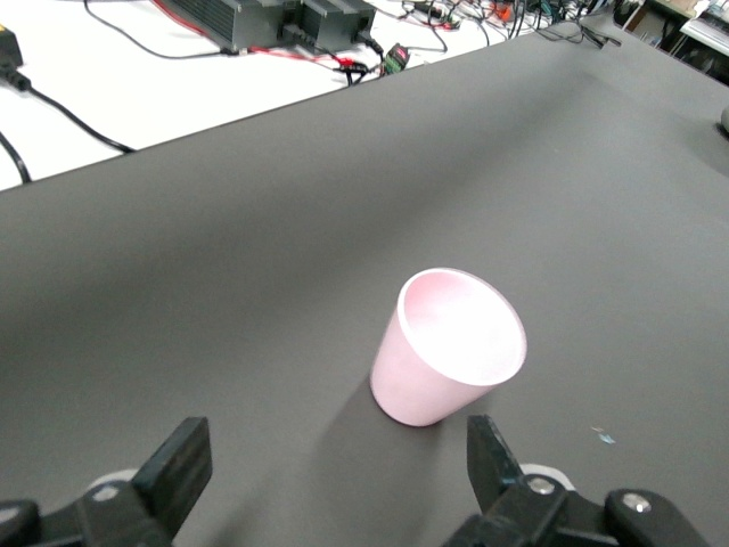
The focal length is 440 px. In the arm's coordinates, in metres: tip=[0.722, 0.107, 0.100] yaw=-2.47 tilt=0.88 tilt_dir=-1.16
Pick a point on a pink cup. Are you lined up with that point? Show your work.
Pink cup: pixel (453, 342)
Going straight down, the gripper lands at: (297, 514)
Gap right in the picture ≈ 0.085 m
Gap up in the picture ≈ 0.095 m
Picture right, in the arm's axes = (cos(yaw), sin(yaw)) = (cos(-2.47), sin(-2.47)) = (-0.783, -0.622)
Picture up, in the arm's axes = (-sin(yaw), cos(yaw)) = (0.622, -0.783)
Move = gap right * picture right + gap up * picture up = 0.085 * (-0.783, -0.622) + 0.095 * (0.622, -0.783) = (-0.007, -0.127) m
Target = tip + move = (0.722, 0.107) + (-0.007, -0.127) = (0.715, -0.020) m
Length of the move = sqrt((-0.007)^2 + (-0.127)^2) = 0.127 m
Lined up (within 0.02 m)? 0.127 >= 0.02, so no
